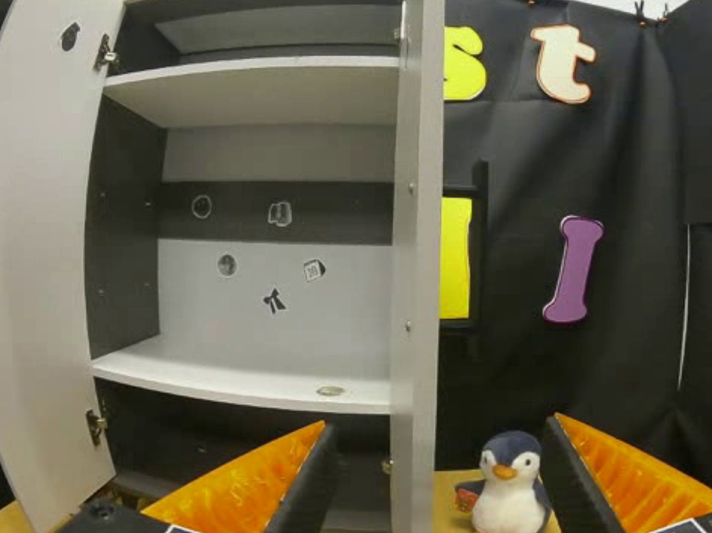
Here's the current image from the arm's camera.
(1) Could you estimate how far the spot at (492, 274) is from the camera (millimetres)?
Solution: Approximately 1044 mm.
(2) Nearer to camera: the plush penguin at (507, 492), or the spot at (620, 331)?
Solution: The plush penguin at (507, 492) is nearer the lens.
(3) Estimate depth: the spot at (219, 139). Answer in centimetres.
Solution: Somewhere near 85.8 cm.
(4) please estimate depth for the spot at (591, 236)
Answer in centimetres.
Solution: Close to 103.1 cm.
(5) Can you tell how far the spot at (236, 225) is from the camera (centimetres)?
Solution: Looks like 87.5 cm.
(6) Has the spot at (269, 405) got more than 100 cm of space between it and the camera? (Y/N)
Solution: N
